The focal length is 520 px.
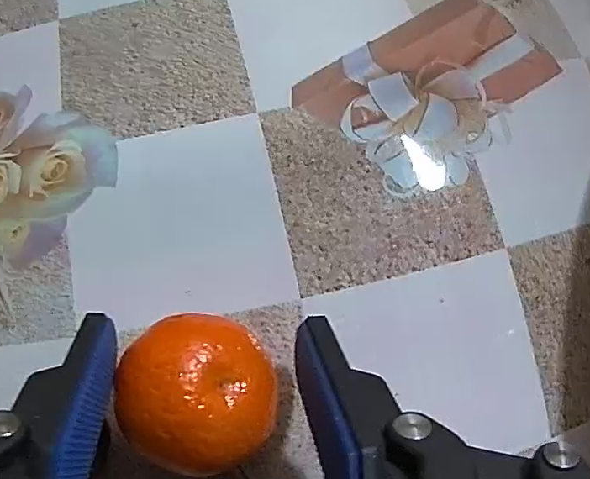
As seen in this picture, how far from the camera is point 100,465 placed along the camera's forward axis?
12.9 cm

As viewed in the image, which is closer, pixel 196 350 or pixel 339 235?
pixel 196 350

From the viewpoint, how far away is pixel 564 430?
0.448ft

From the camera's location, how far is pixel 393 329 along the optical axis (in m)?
0.14

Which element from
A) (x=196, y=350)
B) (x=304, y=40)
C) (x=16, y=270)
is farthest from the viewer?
(x=304, y=40)

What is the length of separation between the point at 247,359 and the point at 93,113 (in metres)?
0.10

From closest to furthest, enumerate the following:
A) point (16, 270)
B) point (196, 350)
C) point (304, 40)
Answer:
point (196, 350)
point (16, 270)
point (304, 40)

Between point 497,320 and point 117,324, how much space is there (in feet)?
0.37

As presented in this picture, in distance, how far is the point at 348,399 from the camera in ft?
0.30

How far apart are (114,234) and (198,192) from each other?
0.03m

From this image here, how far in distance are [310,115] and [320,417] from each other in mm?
98

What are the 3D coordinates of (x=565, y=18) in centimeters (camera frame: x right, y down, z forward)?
(11.6, -8.6, 17.9)

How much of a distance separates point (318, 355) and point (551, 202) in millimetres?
101

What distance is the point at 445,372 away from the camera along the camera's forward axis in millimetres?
141

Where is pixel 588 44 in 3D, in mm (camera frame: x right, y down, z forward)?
(124, -74, 176)

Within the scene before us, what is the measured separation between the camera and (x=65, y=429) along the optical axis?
0.249 feet

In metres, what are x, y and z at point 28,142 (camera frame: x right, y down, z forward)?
(-0.090, -0.032, 0.157)

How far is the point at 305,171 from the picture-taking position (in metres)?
0.16

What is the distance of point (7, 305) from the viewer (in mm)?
141

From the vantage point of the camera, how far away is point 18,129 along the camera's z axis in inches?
6.22

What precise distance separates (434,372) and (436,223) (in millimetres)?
44

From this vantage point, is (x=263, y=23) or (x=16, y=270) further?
(x=263, y=23)
